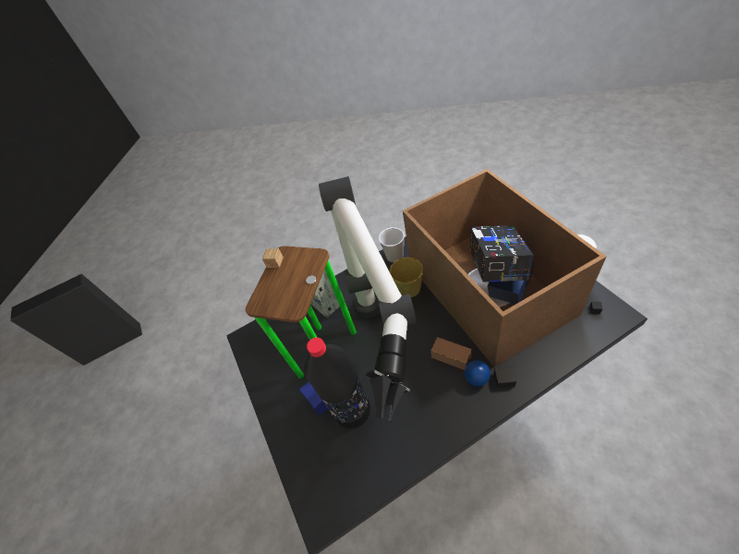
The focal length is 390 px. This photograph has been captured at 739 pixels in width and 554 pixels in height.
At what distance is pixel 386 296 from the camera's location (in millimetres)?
825

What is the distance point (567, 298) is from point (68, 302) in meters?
2.119

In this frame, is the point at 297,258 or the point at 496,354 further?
the point at 496,354

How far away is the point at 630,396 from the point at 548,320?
100.2 cm

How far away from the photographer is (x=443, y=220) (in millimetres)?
1078

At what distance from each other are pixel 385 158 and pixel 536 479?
2188 mm

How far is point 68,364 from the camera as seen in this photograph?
2.165 meters

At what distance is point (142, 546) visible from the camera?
1534 millimetres

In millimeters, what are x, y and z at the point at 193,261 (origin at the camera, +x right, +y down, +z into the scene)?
(-1124, -97, 2512)

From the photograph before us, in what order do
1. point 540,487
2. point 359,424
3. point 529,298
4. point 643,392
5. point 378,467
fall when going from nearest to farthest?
point 529,298
point 378,467
point 359,424
point 540,487
point 643,392

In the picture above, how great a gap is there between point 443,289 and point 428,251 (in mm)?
106

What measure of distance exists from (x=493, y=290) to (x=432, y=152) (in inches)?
80.23

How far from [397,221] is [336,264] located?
0.474 meters

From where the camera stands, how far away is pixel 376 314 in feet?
3.496

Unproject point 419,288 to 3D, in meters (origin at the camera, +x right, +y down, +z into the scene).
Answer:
(0.139, 0.032, 1.083)

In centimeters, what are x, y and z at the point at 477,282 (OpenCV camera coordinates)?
(29.3, 1.4, 107.1)

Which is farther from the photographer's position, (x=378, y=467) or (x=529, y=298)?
(x=378, y=467)

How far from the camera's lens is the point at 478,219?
3.773 ft

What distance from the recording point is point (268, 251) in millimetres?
804

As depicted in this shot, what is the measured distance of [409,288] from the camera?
1.043 m

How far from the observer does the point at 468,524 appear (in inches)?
54.90

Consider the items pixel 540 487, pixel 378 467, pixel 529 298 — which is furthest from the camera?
pixel 540 487

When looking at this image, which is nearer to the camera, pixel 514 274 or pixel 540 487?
pixel 514 274
